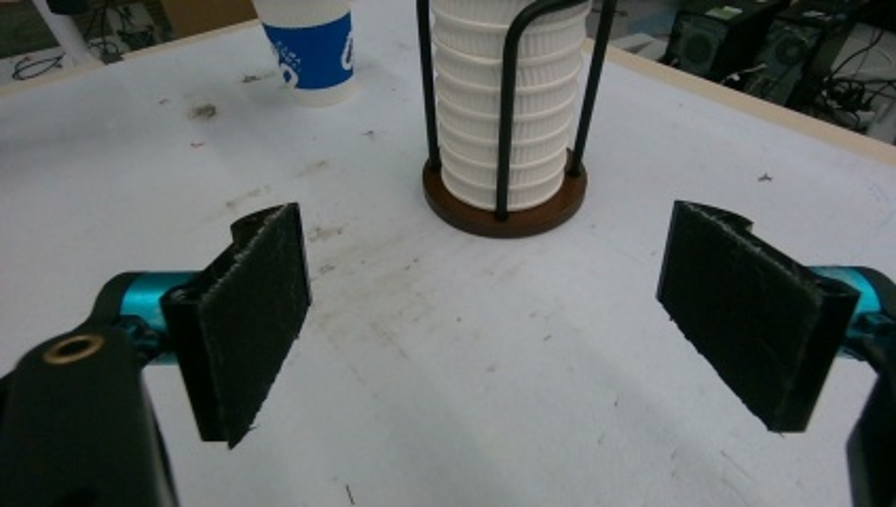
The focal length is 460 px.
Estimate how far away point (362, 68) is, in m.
0.449
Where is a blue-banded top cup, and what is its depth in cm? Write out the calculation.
Position in the image: (307, 26)
Edges: (275, 54), (350, 48)
Size in pixels = sqrt((350 - 275)^2 + (54 - 48)^2) = 75 px
True size: about 6.0 cm
Depth = focal length * true size / size in pixels = 460 * 6.0 / 75 = 36.8 cm
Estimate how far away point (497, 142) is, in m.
0.238
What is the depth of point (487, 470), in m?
0.182
